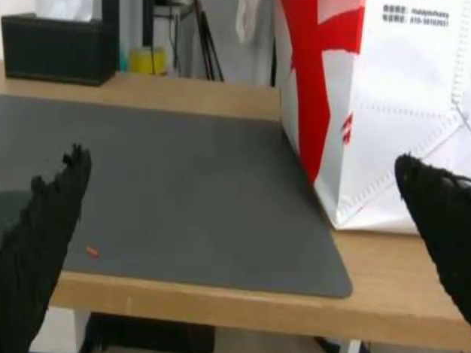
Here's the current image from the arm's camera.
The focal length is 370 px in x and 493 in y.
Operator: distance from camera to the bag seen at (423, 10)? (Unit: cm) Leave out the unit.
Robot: 31.3
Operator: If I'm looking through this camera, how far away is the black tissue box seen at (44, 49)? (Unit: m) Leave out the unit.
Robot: 0.735
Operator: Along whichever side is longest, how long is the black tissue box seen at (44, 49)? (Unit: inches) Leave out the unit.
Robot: 9.2
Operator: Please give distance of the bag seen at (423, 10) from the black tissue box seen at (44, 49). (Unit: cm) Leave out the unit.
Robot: 67.3
